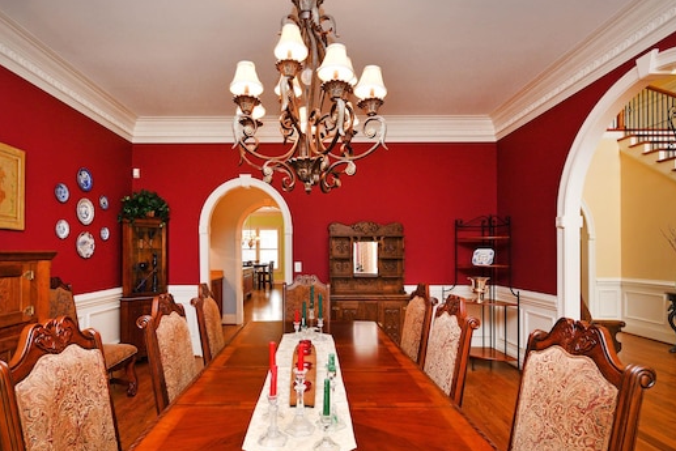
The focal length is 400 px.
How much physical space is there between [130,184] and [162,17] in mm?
2619

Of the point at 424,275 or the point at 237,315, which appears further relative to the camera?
the point at 237,315

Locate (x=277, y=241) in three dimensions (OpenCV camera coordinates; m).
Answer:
(-2.41, 0.64, 15.68)

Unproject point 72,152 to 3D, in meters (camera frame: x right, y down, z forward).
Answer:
(-2.52, -0.69, 3.71)

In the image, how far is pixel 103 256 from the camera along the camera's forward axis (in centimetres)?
420

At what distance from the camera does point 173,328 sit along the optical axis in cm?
203

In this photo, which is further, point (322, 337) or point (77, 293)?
point (77, 293)

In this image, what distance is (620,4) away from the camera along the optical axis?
2837 mm

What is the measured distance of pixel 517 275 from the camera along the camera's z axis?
4533mm

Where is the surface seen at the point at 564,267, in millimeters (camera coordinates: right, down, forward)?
(2037, 384, 3645)

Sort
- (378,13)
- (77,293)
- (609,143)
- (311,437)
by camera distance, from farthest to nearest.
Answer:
1. (609,143)
2. (77,293)
3. (378,13)
4. (311,437)

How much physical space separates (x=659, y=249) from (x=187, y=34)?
6807 mm

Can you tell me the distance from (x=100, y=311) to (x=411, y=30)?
398 centimetres

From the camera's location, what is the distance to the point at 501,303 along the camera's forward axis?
445cm

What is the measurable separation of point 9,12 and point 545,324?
16.7 feet

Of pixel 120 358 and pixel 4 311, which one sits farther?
pixel 120 358

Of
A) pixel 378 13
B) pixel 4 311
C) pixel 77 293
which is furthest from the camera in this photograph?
pixel 77 293

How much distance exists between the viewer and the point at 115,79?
12.4 ft

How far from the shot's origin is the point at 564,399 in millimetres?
1254

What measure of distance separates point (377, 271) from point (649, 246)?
4405 mm

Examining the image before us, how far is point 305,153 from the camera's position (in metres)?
2.28

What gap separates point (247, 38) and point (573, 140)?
2.92 m

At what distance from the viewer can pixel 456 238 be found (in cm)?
503
